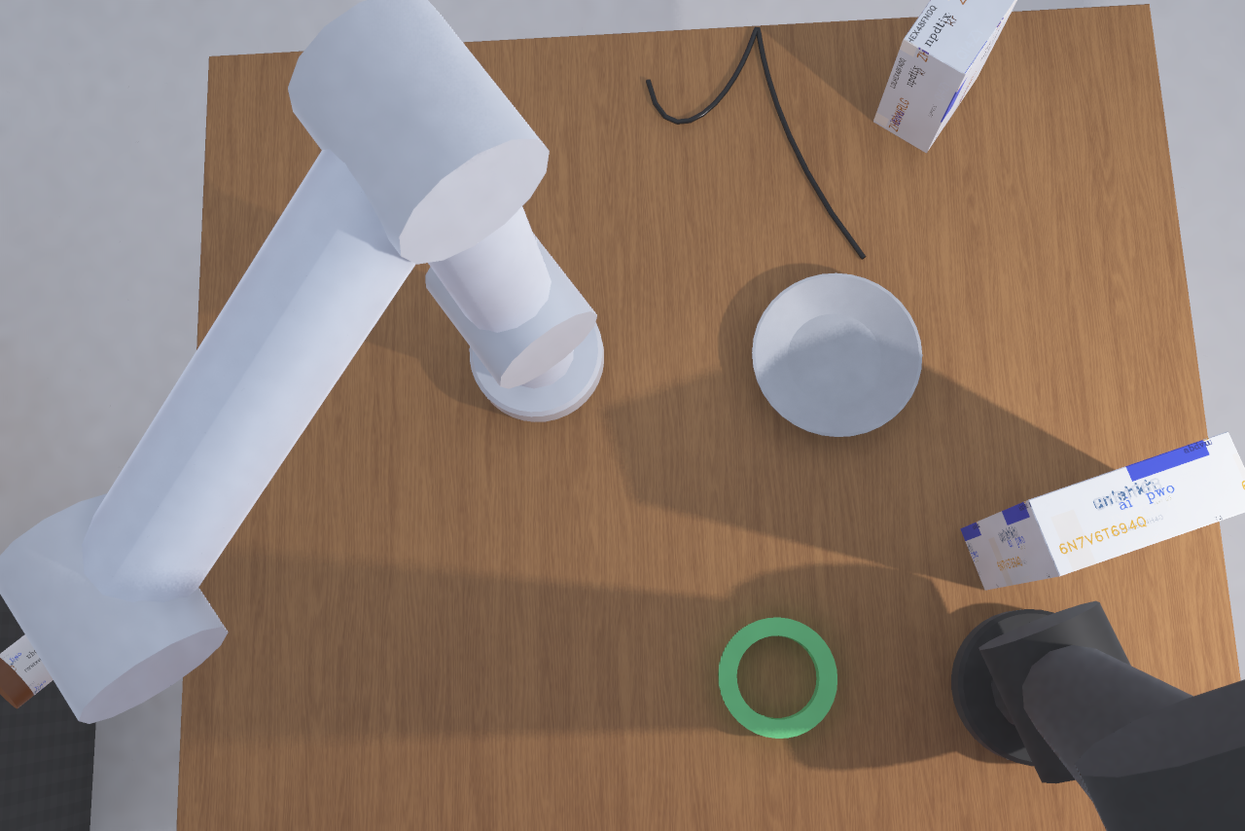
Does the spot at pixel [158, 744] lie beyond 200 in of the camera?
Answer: No
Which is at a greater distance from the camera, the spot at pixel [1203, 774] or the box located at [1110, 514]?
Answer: The box located at [1110, 514]
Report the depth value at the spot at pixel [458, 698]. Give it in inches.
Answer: 43.4 in
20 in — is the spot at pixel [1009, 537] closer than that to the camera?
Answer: No
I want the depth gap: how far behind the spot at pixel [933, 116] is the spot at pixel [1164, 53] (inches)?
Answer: 41.1 in
